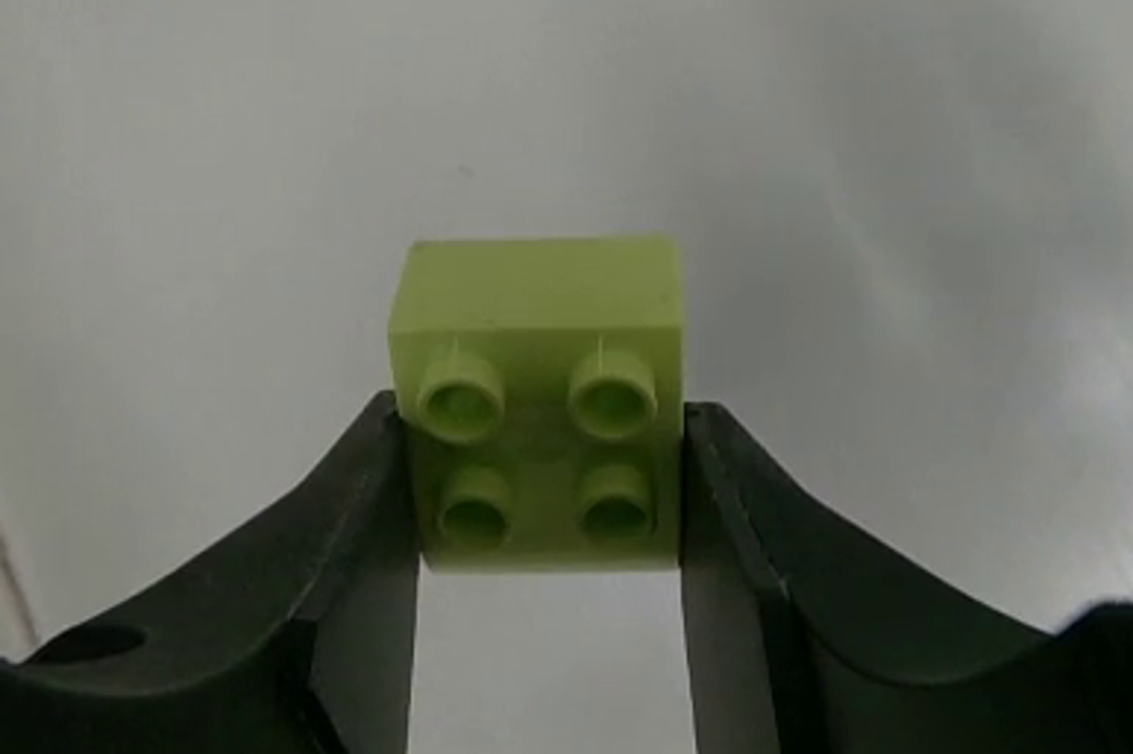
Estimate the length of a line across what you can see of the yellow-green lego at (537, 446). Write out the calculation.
True size ≈ 3.8 cm
Endpoints: (534, 237), (540, 566)
Apparent size = √((540 − 534)² + (566 − 237)²) = 329 px
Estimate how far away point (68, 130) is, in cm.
41.1
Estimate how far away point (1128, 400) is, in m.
0.286
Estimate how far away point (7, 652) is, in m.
0.411
